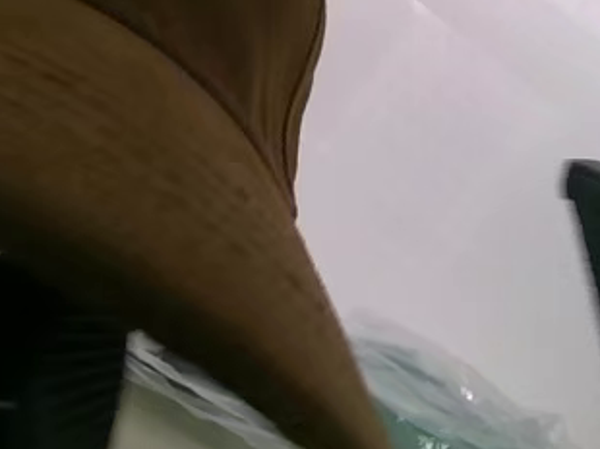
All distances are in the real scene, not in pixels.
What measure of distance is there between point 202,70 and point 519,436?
1.568 feet

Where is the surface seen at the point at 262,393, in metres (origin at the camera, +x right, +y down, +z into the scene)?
(-0.004, 0.017, 0.078)

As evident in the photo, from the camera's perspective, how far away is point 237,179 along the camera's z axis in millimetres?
88

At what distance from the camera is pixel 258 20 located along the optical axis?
0.433 feet

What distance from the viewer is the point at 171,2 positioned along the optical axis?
0.360 ft

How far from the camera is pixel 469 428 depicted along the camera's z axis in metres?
0.50

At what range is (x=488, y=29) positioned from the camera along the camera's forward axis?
0.68 meters

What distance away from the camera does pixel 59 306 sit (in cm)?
6.9

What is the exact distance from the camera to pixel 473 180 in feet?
2.30

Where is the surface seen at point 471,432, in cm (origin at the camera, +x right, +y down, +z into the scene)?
(10.4, 12.6, 49.8)

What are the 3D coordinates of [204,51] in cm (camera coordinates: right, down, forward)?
(-1.5, -2.7, 11.5)

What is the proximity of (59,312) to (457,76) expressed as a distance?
0.65 metres

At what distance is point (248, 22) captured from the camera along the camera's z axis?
128 mm

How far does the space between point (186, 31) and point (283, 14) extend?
3.6 centimetres

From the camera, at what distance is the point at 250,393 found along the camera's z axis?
0.08 metres
